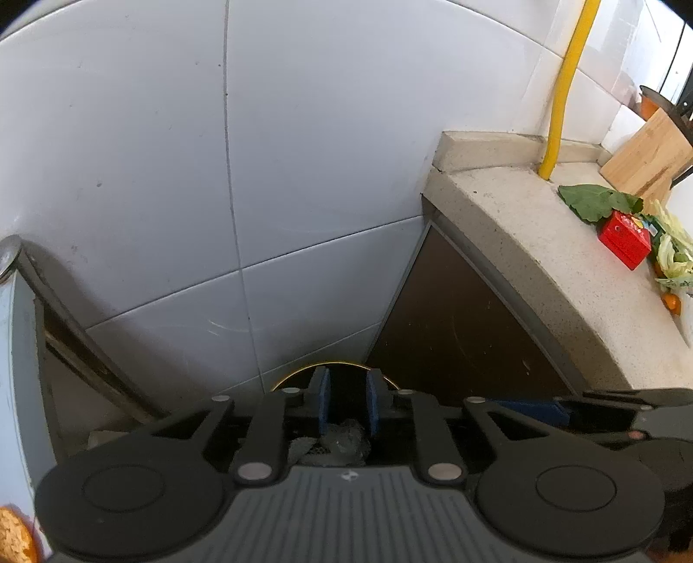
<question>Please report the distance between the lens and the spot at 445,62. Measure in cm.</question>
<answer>20.5</answer>
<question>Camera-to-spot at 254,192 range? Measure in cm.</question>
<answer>22.6</answer>
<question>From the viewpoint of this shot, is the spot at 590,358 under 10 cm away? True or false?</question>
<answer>false</answer>
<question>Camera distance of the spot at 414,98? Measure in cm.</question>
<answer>22.6</answer>
